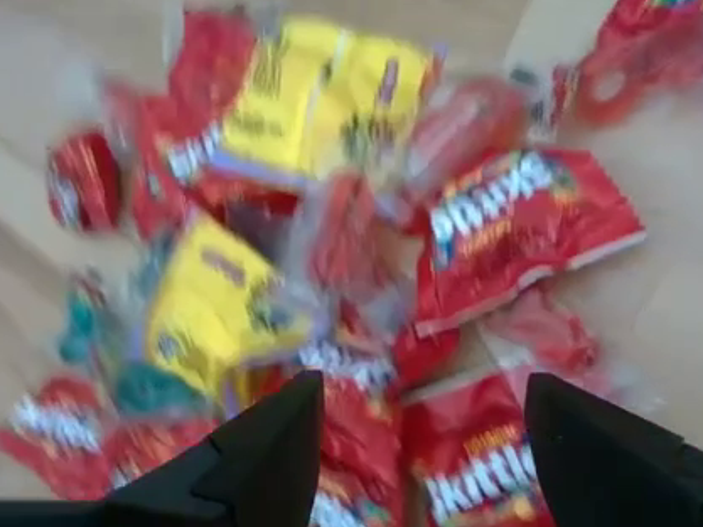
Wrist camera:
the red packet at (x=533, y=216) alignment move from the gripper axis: right: 4.4 cm and up: 1.5 cm
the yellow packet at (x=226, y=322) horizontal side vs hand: left
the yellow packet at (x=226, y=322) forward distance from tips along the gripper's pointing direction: 11.7 cm
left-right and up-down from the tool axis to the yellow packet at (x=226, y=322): left: 7.4 cm and down: 3.7 cm
